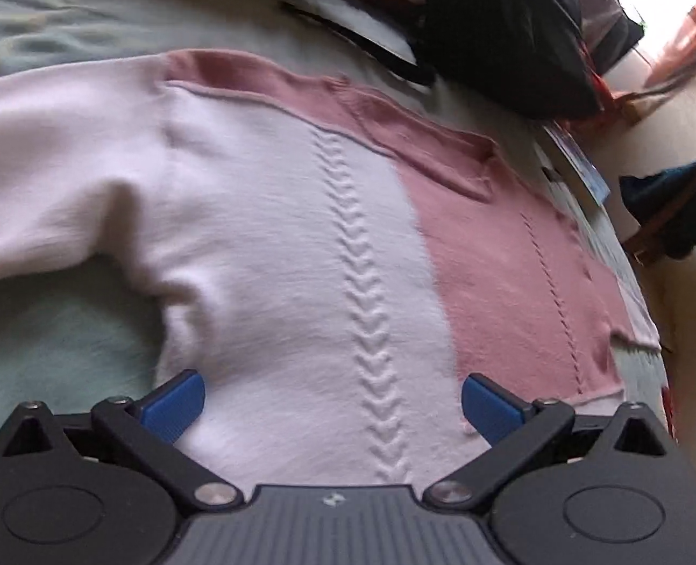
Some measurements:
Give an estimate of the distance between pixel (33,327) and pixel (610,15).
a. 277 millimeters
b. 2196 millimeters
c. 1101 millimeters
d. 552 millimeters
b.
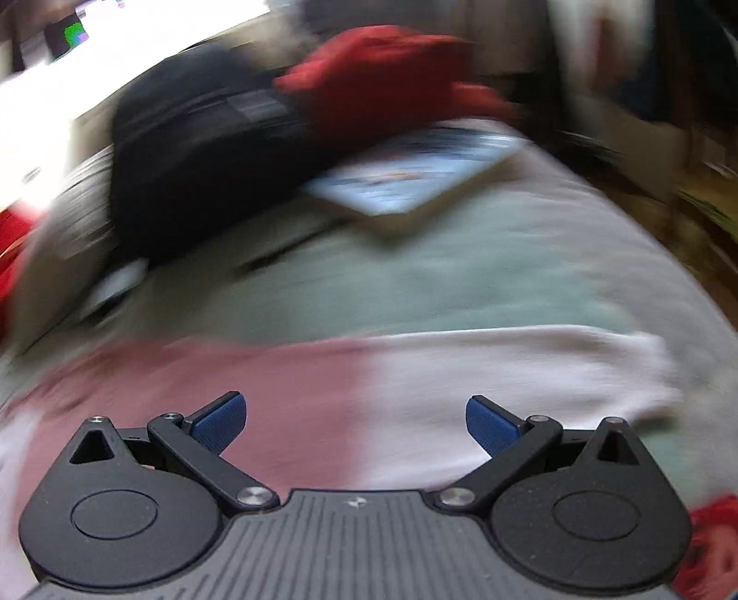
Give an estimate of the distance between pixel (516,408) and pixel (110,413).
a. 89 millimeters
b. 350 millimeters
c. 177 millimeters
b.
